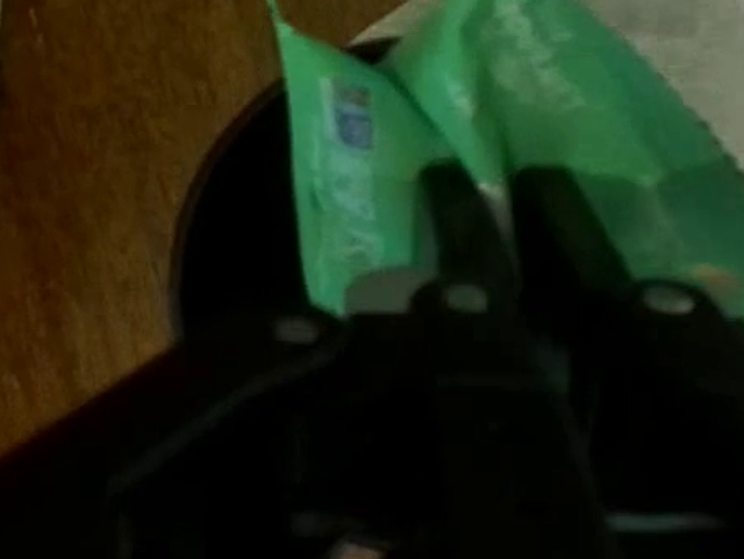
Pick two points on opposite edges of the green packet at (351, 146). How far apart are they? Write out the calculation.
Physical size ≈ 2.0 cm
Edges: (294, 154), (437, 135)
Size in the image = sqrt((437 - 294)^2 + (154 - 135)^2) = 144 px
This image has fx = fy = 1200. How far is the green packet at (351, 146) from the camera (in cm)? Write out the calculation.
Depth = focal length * physical size / size in the image = 1200 * 2.0 / 144 = 16.7 cm
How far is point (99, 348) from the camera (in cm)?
30.0
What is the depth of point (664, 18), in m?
0.276
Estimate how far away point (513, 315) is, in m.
0.126
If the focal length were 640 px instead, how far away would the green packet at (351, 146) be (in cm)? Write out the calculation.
Depth = focal length * physical size / size in the image = 640 * 2.0 / 144 = 8.9 cm
